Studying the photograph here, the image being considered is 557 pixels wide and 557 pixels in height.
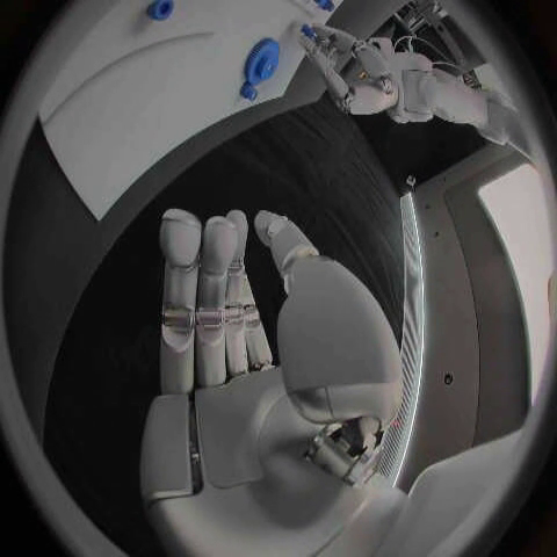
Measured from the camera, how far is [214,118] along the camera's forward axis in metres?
0.171

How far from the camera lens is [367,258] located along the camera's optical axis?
1097 mm

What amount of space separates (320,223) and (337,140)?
98.7 centimetres

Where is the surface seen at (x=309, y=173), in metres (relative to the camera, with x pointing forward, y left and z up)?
(0.930, -0.231, 0.556)

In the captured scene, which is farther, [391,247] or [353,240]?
[391,247]

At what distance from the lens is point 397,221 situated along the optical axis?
5.813ft

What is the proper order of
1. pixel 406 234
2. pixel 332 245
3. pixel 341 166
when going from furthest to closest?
pixel 406 234 → pixel 341 166 → pixel 332 245

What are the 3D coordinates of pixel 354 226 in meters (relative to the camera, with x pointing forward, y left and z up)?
(1.080, -0.614, 0.317)

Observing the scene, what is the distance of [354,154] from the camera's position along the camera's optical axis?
140.0 centimetres

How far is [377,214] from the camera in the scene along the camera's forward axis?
138.8 centimetres

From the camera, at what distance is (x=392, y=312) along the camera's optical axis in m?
1.201

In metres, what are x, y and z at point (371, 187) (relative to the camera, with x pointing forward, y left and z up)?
(1.452, -1.103, 0.825)

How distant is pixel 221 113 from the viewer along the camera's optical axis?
0.173m

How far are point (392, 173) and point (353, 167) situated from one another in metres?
1.604

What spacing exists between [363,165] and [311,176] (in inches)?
43.45

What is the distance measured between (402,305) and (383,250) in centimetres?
57.6

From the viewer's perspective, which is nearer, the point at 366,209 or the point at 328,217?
the point at 328,217

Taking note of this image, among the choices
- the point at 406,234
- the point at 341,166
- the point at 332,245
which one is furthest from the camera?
the point at 406,234

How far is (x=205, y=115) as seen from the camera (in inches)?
6.01

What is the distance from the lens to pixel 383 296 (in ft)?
3.753

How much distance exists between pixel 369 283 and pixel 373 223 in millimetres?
555

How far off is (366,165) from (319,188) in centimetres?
116.6

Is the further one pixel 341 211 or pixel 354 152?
pixel 354 152
